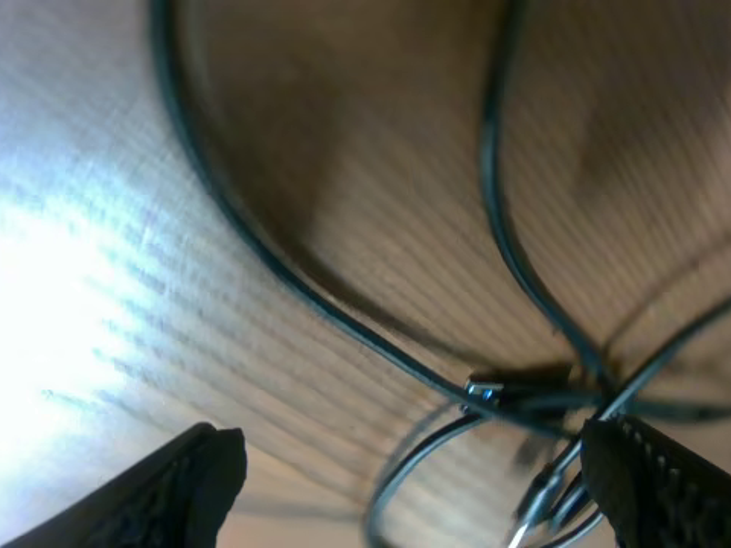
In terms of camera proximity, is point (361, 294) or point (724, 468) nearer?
point (361, 294)

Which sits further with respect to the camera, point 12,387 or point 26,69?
point 12,387

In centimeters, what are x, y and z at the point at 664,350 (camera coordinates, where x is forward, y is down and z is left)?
(18.4, 3.0, -11.8)

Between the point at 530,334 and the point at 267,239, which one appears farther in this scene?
the point at 530,334

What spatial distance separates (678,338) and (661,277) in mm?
36

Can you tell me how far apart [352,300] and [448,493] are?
0.11 metres

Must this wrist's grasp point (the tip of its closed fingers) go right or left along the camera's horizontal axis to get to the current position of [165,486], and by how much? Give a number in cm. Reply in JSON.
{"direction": "left", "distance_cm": 3.8}

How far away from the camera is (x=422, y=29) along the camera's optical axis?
10.8 centimetres

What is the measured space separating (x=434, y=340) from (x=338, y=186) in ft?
0.20

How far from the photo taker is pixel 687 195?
0.15m

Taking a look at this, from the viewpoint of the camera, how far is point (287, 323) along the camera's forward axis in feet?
0.45

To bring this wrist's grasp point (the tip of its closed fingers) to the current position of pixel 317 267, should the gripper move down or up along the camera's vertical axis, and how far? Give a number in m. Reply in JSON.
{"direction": "up", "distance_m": 0.036}

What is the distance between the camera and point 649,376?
19.0 cm

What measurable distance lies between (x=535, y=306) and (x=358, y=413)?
6.7 cm

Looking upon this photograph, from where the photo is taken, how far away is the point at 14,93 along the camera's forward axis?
9.9cm

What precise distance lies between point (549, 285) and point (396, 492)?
0.10 m

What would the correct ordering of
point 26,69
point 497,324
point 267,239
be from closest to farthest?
point 26,69 → point 267,239 → point 497,324

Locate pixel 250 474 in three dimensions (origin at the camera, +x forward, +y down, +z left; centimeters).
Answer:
(16.4, 6.5, 3.7)

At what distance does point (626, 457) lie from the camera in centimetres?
7.9

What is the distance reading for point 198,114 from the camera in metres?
0.11

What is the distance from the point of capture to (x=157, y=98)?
0.10 m

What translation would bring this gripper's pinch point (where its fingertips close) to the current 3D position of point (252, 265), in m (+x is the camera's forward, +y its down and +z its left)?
(0.032, -0.036, 0.036)

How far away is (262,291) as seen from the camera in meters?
0.13

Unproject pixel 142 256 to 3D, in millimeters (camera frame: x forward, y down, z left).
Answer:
(120, -4, 52)

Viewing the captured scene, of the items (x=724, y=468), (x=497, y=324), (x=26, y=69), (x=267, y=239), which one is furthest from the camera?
(x=724, y=468)

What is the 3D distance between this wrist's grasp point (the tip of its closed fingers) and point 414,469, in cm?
9.7

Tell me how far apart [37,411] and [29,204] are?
58mm
